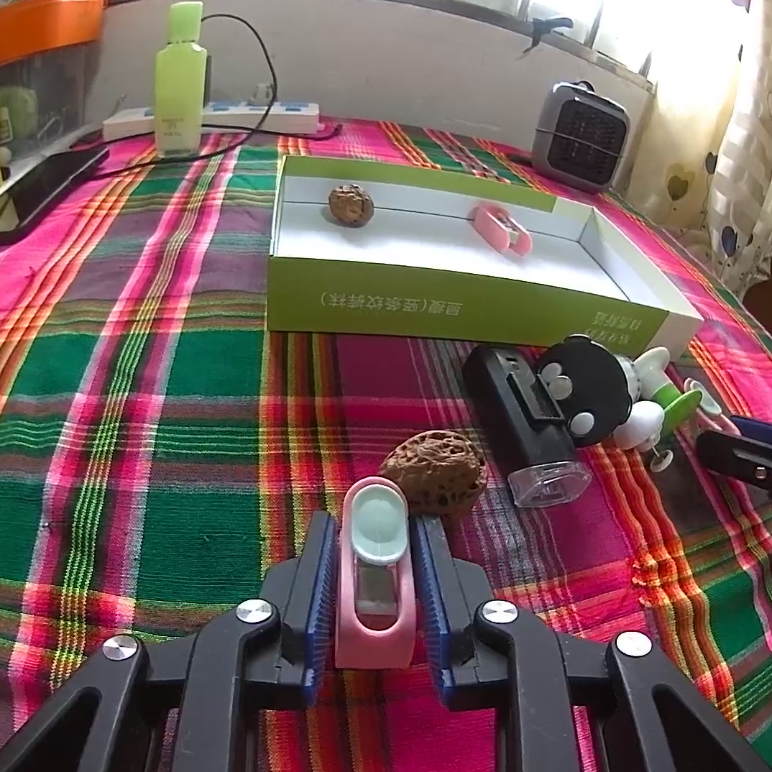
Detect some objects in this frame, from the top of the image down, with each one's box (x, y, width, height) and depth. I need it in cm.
- green bottle: [155, 1, 52, 155]; 26.8 cm
- gray fan heater: [532, 82, 97, 110]; 42.0 cm
- white power strip: [103, 101, 217, 41]; 40.1 cm
- green and white box: [267, 156, 435, 201]; 16.6 cm
- brown walnut: [328, 184, 46, 43]; 24.5 cm
- black and white toy: [535, 335, 98, 112]; 16.2 cm
- brown walnut: [380, 430, 107, 88]; 12.0 cm

